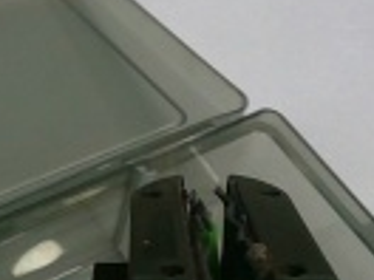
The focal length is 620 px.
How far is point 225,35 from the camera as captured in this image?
267mm

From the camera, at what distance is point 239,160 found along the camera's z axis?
0.642 ft

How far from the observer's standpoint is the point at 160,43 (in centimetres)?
22.3

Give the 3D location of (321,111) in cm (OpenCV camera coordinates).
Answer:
(5.3, -1.1, 25.0)

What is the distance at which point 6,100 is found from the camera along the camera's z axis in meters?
0.209

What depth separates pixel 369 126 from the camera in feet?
0.827

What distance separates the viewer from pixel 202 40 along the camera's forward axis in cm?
26.2

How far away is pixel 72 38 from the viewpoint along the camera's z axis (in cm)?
23.4

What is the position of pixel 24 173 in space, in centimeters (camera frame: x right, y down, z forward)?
(-5.1, 1.1, 19.0)

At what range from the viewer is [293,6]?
290mm

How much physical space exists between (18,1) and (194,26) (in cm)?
7.3

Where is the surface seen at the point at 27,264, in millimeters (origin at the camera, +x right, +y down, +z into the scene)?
(-47, 37, 175)

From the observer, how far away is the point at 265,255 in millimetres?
83
